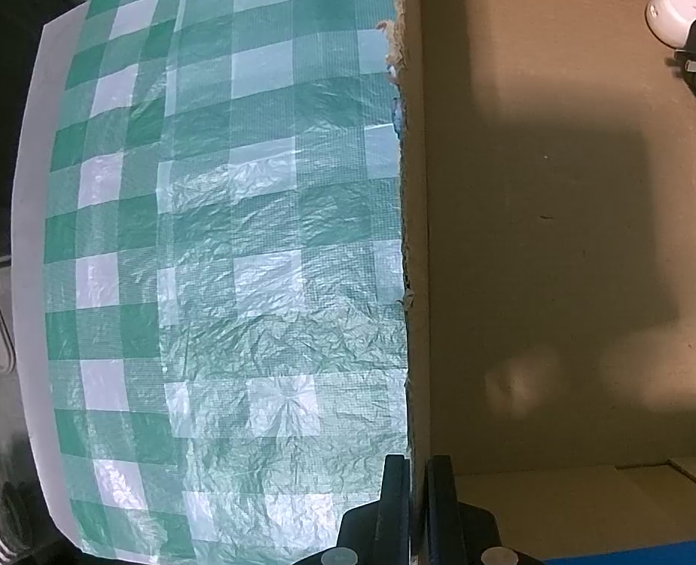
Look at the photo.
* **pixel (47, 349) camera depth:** 24 cm
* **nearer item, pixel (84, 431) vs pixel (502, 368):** pixel (502, 368)
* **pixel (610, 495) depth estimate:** 15 cm
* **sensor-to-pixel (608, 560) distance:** 10 cm
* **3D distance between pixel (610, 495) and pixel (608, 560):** 6 cm
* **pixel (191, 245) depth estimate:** 23 cm
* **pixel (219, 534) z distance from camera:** 22 cm
